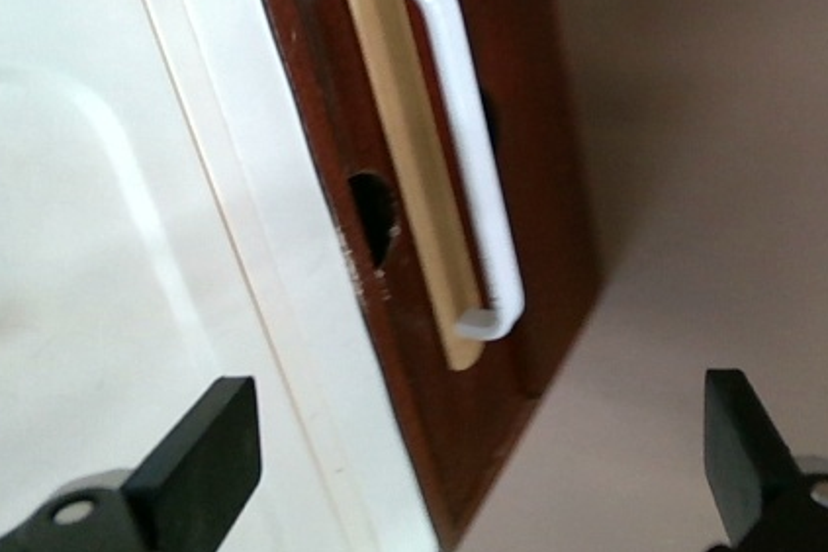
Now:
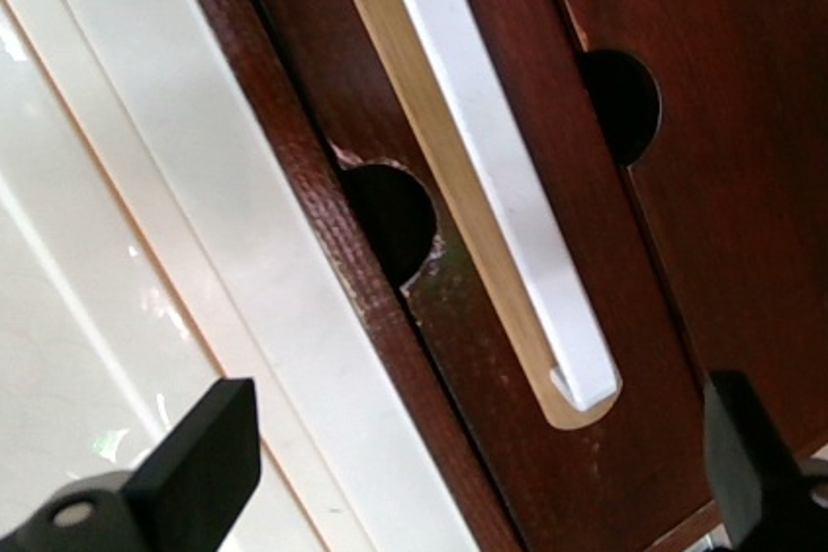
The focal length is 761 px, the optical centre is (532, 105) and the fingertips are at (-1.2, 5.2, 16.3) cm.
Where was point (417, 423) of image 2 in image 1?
[386, 380]
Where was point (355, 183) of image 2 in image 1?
[355, 187]
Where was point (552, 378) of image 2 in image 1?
[461, 328]
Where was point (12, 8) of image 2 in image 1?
[161, 40]
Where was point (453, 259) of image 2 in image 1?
[404, 246]
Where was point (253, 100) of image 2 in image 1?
[306, 121]
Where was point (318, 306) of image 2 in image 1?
[334, 287]
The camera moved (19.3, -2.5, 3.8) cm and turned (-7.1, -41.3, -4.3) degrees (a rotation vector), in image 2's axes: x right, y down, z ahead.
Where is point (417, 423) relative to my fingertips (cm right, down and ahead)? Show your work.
Same point in image 1: (386, 380)
Lens distortion: small
Corrected for the turn = (386, 380) rotated by (7.1, 41.3, 4.3) degrees = (953, 311)
Disparity in x = 953 - 417 = 536 px
Pixels from centre = 953 - 532 = 421 px
Depth = (focal length * move right - pixels from centre * move ahead) / disparity = (761 * 19.3 - 421 * 3.8) / 536 = (14687.3 - 1599.8) / 536 = 13087.5 / 536 = 24.4 cm
Right of the camera = (x - centre x) * depth / focal length = (417 - 532) * 24.4 / 761 = -3.7 cm
Down from the camera = (y - centre y) * depth / focal length = (423 - 105) * 24.4 / 761 = 10.2 cm
Offset = (right, down, depth) - fingertips = (-3.7, 10.2, 24.4) - (-1.2, 5.2, 16.3) = (-2.5, 5.0, 8.1) cm
Between the fingers? no
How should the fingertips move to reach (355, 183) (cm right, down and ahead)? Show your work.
Same point in image 1: (355, 187)
Lens distortion: small
Corrected for the turn = (355, 187) rotated by (7.1, 41.3, 4.3) degrees = (937, 100)
Disparity in x = 937 - 355 = 582 px
Pixels from centre = 937 - 532 = 405 px
Depth = (focal length * move right - pixels from centre * move ahead) / disparity = (761 * 19.3 - 405 * 3.8) / 582 = (14687.3 - 1539) / 582 = 13148.3 / 582 = 22.6 cm
Right of the camera = (x - centre x) * depth / focal length = (355 - 532) * 22.6 / 761 = -5.3 cm
Down from the camera = (y - centre y) * depth / focal length = (183 - 105) * 22.6 / 761 = 2.3 cm
Offset = (right, down, depth) - fingertips = (-5.3, 2.3, 22.6) - (-1.2, 5.2, 16.3) = (-4.1, -2.9, 6.3) cm
Between the fingers? no
